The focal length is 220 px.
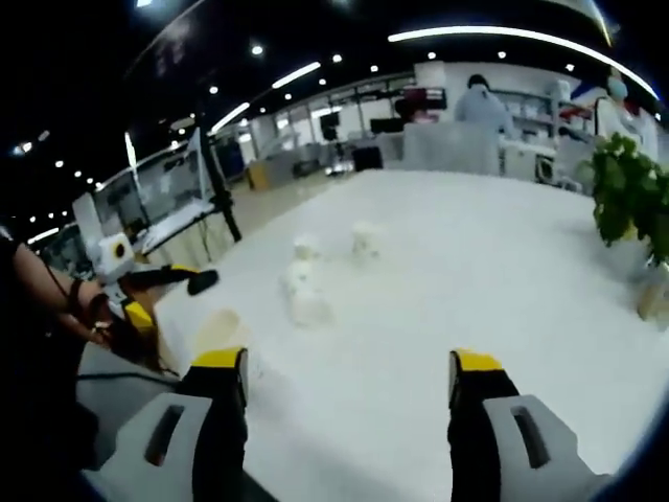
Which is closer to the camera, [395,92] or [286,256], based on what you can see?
[286,256]

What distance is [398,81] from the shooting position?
12.555 feet

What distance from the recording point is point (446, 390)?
19.5cm

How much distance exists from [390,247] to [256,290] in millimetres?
295

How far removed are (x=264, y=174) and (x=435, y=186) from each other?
488.1 centimetres

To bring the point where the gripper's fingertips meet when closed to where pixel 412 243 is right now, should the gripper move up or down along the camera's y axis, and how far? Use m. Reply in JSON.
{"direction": "up", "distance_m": 0.080}

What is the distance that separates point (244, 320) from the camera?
35.5 centimetres

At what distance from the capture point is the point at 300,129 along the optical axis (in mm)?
4958

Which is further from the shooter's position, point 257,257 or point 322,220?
point 322,220

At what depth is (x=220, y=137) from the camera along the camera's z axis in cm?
456.0

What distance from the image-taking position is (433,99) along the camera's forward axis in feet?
7.251

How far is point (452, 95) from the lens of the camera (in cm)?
331.7

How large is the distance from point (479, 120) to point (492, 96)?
0.371m

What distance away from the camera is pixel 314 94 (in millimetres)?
4464

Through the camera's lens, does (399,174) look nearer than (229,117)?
Yes

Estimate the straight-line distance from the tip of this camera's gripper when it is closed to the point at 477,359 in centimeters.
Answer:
6.8

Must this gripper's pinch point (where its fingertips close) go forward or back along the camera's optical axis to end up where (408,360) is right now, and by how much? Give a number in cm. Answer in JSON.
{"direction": "forward", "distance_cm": 11.6}

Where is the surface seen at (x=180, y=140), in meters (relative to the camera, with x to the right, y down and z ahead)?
(-4.247, -2.933, 3.967)

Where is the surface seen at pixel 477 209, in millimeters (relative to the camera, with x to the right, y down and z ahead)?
(386, -132, 561)

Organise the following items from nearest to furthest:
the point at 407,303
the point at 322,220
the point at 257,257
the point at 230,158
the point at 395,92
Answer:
the point at 407,303
the point at 257,257
the point at 322,220
the point at 395,92
the point at 230,158

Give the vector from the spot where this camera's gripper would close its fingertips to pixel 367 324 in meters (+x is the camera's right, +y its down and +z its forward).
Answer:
(0.020, 0.045, 0.180)

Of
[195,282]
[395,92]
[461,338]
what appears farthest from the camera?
[395,92]

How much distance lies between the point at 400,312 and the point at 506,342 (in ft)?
0.538

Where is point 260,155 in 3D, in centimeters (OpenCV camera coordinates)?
(-219.6, -258.0, 506.9)

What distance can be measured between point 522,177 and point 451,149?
1.841 meters

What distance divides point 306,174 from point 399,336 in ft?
18.041

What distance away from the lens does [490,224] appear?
1.569 ft
